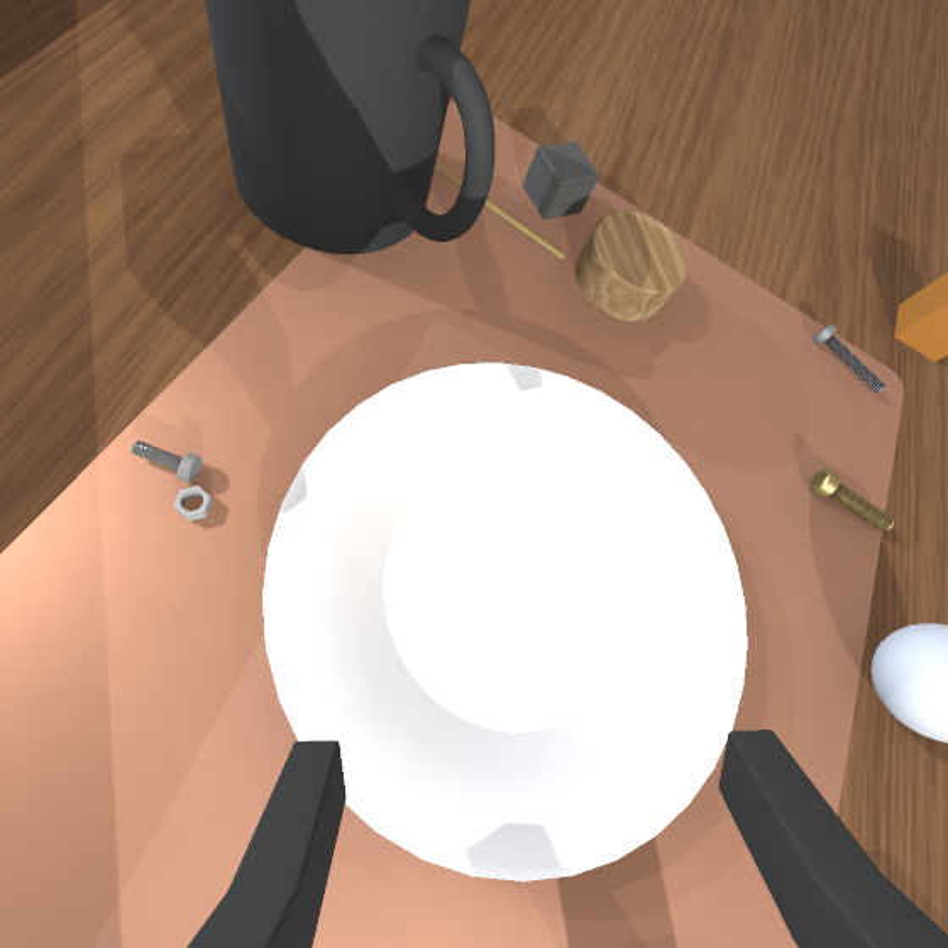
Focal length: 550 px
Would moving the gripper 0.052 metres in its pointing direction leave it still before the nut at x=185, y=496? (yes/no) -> yes
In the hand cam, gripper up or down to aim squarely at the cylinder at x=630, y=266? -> Up from the camera's view.
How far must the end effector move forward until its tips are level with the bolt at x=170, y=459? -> The bolt at x=170, y=459: 0.086 metres.
